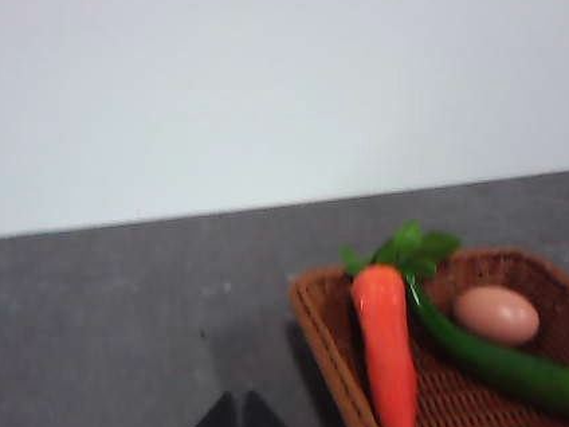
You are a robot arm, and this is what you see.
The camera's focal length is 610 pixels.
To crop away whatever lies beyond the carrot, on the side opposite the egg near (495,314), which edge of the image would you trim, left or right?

left

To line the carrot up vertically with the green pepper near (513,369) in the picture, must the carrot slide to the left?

no

